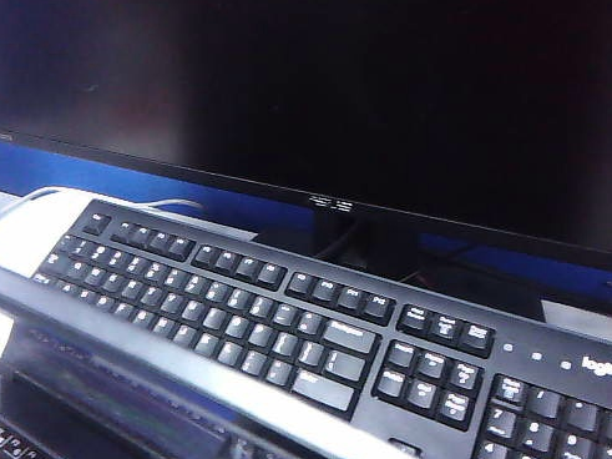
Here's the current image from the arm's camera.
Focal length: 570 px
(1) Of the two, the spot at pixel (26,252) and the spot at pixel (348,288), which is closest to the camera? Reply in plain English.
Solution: Of the spot at pixel (26,252) and the spot at pixel (348,288), nearest the camera position is the spot at pixel (348,288).
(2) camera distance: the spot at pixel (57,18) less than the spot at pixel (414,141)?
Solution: No
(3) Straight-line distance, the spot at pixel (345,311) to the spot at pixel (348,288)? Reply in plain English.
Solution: Taking depth into account, the spot at pixel (345,311) and the spot at pixel (348,288) are 1.7 cm apart.
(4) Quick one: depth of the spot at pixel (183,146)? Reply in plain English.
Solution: The spot at pixel (183,146) is at a depth of 36.0 cm.
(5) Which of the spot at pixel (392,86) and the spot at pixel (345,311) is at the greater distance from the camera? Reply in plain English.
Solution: Of the two, the spot at pixel (392,86) and the spot at pixel (345,311), the farther is the spot at pixel (345,311).
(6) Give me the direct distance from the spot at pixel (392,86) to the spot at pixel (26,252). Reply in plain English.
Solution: Straight-line distance, the spot at pixel (392,86) to the spot at pixel (26,252): 41.7 cm.
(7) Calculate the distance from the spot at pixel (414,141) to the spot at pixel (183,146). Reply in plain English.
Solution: As the crow flies, the spot at pixel (414,141) to the spot at pixel (183,146) is 15.3 cm.
